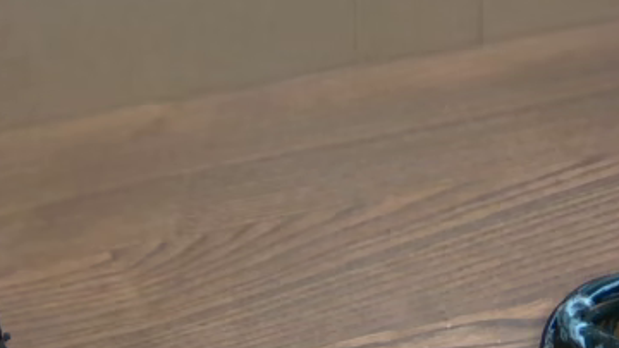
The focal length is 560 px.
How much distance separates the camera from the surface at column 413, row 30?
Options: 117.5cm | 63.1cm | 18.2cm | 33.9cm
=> 63.1cm
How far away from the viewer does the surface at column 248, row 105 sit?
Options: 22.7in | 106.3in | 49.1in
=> 22.7in
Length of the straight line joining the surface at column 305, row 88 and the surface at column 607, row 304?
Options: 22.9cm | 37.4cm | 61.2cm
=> 37.4cm
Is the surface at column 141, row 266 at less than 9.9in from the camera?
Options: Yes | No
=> No
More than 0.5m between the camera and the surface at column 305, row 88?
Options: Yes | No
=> Yes
